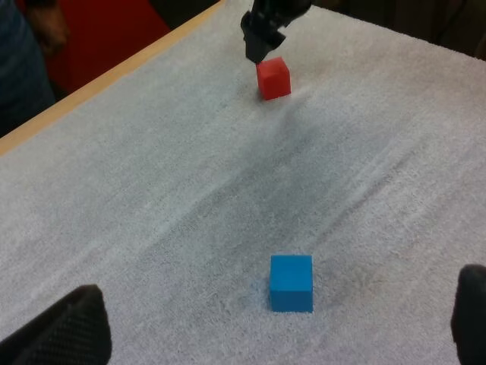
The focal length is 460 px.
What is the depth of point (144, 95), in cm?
71.6
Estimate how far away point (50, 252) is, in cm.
53.5
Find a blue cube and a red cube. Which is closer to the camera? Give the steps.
Blue cube: pixel (291, 270), depth ≈ 43.5 cm
Red cube: pixel (272, 71), depth ≈ 64.7 cm
Comparison: 43.5 < 64.7
Closer: blue cube
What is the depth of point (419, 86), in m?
0.643
